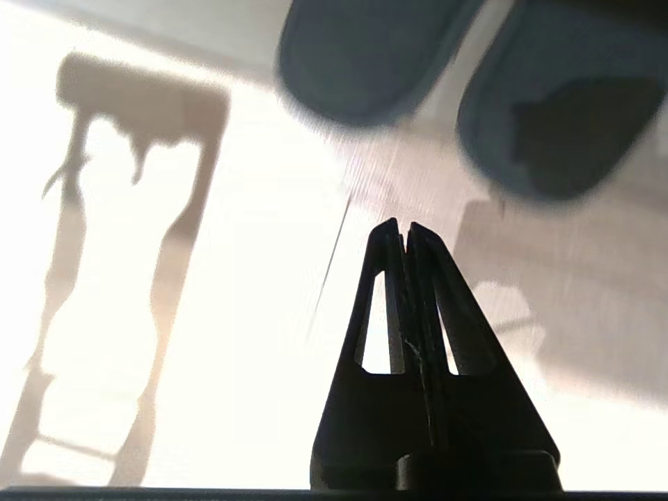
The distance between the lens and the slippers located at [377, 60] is 9.0 in.
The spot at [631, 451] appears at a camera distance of 13.0 in.
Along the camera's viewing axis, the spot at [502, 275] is 12.7 in out.
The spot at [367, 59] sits 9.1 in from the camera.
